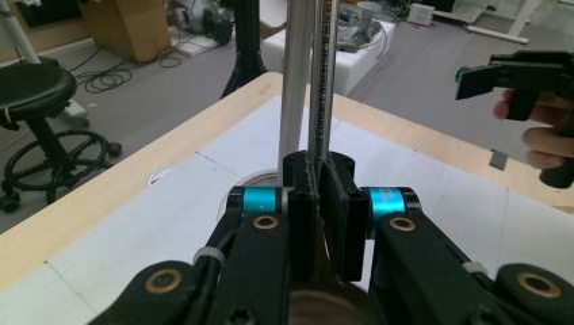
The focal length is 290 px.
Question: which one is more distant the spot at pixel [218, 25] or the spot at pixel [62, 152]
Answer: The spot at pixel [218, 25].

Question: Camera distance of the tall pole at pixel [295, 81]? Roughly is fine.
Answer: 21 cm.

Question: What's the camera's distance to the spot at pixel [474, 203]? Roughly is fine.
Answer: 37 cm.

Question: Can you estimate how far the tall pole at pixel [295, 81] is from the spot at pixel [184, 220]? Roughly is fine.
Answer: 21 cm.

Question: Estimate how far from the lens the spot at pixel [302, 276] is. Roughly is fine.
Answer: 8 cm.

